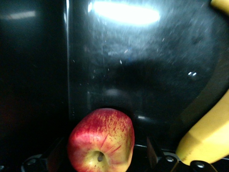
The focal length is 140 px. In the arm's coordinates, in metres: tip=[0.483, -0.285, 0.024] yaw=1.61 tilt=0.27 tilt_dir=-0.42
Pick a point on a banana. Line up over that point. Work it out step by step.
Banana: pixel (209, 137)
Going straight down, the gripper lands at: (106, 140)
Error right in the image ≈ 0.113 m
Error up in the image ≈ 0.010 m
Image right, in the arm's axes = (cos(yaw), sin(yaw)) = (cos(1.61), sin(1.61)) = (-0.039, 0.999)
Image up, in the arm's axes = (-sin(yaw), cos(yaw)) = (-0.999, -0.039)
Move = error right × image right + error up × image up = 0.113 × (-0.039, 0.999) + 0.010 × (-0.999, -0.039) = (-0.014, 0.112) m
New position = tip + move = (0.483, -0.285) + (-0.014, 0.112) = (0.469, -0.173) m
Distance to move = √((-0.014)² + 0.112²) = 0.113 m
Already lined up (within 0.02 m)? 0.113 ≥ 0.02, so no
